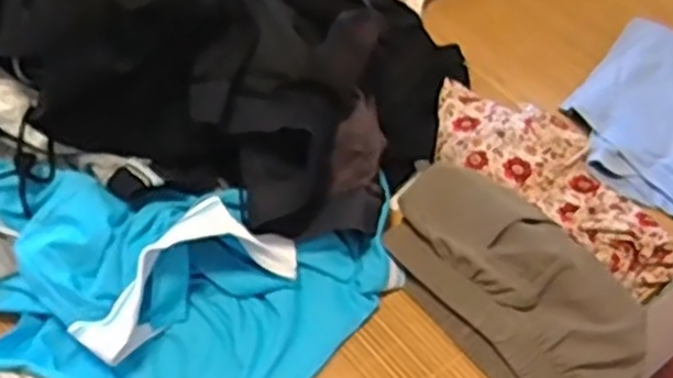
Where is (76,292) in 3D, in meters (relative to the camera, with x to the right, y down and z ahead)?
(-0.239, 0.098, 0.737)

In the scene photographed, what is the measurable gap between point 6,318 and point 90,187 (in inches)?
6.20

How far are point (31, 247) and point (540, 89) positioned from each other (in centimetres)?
63.8

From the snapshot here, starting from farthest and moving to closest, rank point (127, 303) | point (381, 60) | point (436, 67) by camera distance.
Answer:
1. point (436, 67)
2. point (381, 60)
3. point (127, 303)

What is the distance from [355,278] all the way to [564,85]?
423 mm

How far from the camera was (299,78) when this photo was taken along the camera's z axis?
0.763m

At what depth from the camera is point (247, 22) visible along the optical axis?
31.33 inches

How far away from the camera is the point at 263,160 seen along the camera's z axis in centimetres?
78.4

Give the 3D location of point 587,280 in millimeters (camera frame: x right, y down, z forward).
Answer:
(252, 91, 747)

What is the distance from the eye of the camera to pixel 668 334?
136.2 centimetres

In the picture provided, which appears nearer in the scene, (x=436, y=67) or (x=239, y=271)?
(x=239, y=271)

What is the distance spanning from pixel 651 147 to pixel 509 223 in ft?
0.805

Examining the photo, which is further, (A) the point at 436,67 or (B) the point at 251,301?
(A) the point at 436,67

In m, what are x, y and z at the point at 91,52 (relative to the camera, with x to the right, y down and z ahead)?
(-0.209, -0.116, 0.709)

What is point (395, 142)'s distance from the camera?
2.872 feet

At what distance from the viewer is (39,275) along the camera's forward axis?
73.8 centimetres

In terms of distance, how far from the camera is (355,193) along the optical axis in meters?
0.794

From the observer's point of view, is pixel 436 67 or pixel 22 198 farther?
pixel 436 67

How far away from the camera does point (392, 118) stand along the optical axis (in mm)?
883

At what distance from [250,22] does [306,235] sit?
0.220 metres

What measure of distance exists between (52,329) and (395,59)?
18.32 inches

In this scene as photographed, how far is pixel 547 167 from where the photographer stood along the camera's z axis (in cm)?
85.5

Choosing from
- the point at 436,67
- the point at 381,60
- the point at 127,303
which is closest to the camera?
the point at 127,303
